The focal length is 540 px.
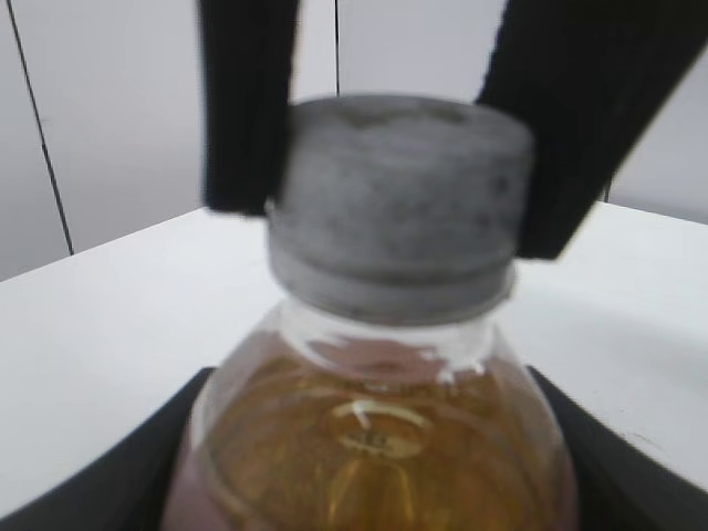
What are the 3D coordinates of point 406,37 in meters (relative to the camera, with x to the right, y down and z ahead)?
(0.065, -0.259, 0.673)

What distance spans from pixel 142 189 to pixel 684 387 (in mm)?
585

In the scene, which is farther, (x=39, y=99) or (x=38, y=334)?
(x=39, y=99)

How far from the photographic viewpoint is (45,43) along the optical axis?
0.53m

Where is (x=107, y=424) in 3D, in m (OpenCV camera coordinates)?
(-0.128, 0.092, 0.286)

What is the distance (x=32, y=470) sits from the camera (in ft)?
0.85

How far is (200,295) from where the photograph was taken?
0.41 m

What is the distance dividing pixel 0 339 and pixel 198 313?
12.2 cm

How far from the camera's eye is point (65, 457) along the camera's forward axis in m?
0.27

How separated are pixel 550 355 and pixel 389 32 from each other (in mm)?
499

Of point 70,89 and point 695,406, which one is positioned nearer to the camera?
point 695,406

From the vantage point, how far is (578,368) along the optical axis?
1.033 ft

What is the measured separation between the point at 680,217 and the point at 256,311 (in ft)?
1.34

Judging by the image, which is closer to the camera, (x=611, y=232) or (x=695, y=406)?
(x=695, y=406)

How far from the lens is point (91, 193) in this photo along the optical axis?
2.011 ft

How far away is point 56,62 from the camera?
545mm

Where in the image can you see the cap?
(398,204)

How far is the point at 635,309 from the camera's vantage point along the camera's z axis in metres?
0.37
